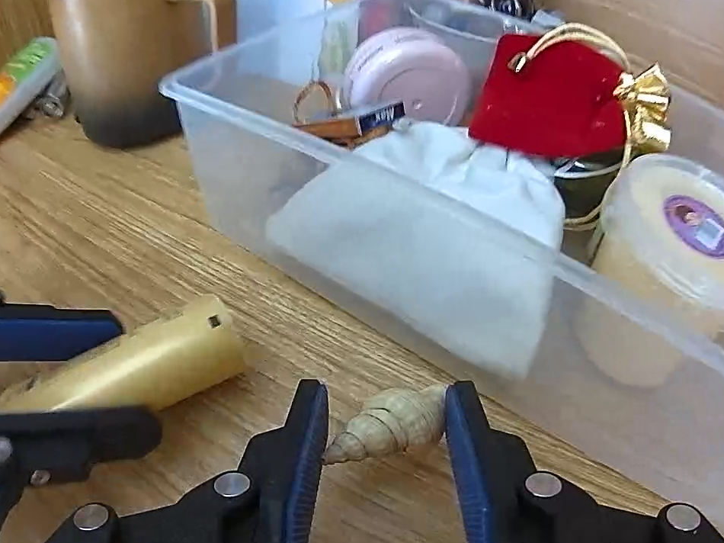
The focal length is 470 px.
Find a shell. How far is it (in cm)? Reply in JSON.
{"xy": [395, 422], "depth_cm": 11.2}
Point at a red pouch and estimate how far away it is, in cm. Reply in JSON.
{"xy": [556, 109], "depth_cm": 17.6}
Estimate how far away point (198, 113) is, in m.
0.136
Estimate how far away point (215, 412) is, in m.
0.147
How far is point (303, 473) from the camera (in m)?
0.084
